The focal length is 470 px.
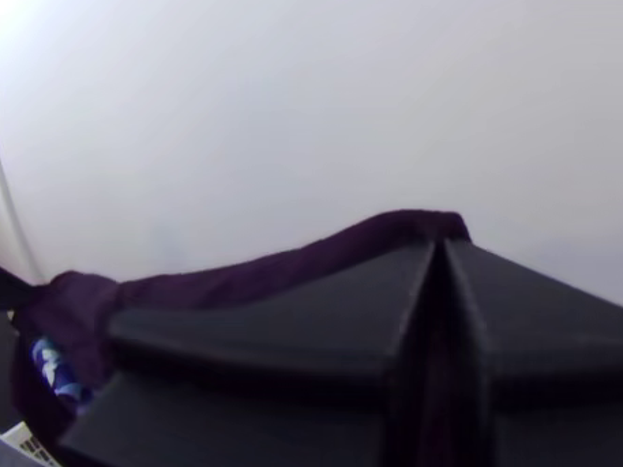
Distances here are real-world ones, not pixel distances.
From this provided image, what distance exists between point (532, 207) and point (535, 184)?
2.5 cm

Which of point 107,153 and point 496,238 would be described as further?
point 107,153

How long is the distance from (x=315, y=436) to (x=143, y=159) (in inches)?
27.37

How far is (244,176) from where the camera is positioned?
23.10 inches

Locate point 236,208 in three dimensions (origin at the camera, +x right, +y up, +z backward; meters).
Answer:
(-0.099, 0.029, -0.615)

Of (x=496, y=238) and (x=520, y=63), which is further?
(x=496, y=238)

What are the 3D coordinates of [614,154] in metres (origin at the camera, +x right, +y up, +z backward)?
(0.271, 0.063, -0.355)

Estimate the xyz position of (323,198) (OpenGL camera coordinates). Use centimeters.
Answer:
(1.4, 4.1, -53.9)

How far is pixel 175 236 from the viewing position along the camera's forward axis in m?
0.71

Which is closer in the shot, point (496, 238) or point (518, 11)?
point (518, 11)

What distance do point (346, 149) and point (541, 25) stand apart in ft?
0.79

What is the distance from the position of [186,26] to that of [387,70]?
283 millimetres

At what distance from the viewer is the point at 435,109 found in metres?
0.43

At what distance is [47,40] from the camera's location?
729mm

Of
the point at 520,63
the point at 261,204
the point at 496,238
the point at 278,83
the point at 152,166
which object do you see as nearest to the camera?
the point at 520,63

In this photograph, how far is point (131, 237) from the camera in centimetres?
77.4

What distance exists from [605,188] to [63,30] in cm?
84.6

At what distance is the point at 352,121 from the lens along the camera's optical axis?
1.575 feet

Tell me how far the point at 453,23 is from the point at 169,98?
394 mm

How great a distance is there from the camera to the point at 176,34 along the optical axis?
1.831ft

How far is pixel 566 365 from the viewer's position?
37 millimetres

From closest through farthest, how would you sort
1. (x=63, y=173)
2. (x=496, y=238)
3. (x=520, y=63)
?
(x=520, y=63)
(x=496, y=238)
(x=63, y=173)

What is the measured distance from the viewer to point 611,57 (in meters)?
0.32
